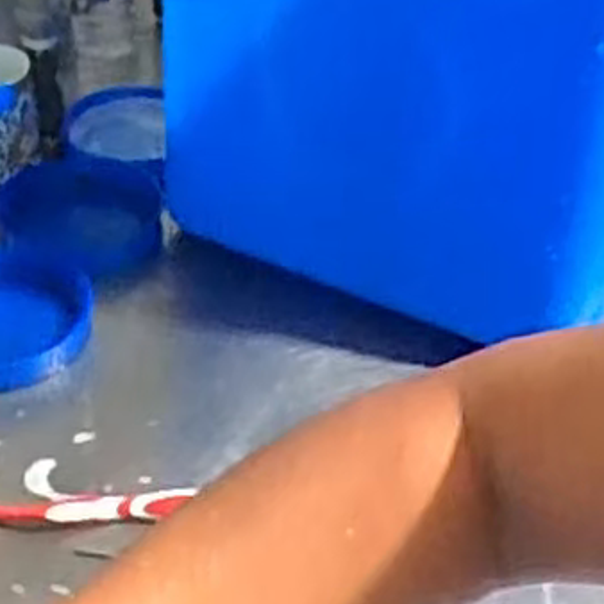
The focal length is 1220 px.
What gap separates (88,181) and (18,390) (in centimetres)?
19.0

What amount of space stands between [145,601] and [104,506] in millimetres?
303

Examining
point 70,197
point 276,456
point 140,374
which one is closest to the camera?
point 276,456

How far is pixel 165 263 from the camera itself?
848mm

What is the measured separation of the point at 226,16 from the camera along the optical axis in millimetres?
703

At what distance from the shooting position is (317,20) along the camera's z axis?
69.1 cm

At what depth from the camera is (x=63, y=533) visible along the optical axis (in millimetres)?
668

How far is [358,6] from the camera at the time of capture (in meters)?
0.671

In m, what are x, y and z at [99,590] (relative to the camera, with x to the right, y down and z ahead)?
(-0.062, 0.088, 0.381)

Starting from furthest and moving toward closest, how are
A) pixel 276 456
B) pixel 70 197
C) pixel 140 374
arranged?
pixel 70 197 → pixel 140 374 → pixel 276 456

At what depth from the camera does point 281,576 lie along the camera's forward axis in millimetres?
385

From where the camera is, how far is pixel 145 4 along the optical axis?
1134mm

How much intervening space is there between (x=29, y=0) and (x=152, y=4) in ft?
0.824

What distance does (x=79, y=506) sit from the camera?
2.222 ft

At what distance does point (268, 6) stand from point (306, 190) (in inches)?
5.47

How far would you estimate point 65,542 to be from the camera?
26.19 inches

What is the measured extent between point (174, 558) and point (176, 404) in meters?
0.366

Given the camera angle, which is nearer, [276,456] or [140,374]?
[276,456]

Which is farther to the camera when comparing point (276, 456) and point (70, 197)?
point (70, 197)

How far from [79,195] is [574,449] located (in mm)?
569

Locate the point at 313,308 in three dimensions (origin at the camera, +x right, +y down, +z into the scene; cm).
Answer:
(0.7, 0.3, 82.5)

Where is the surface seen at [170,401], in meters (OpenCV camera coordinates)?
(-0.081, 0.060, 0.754)
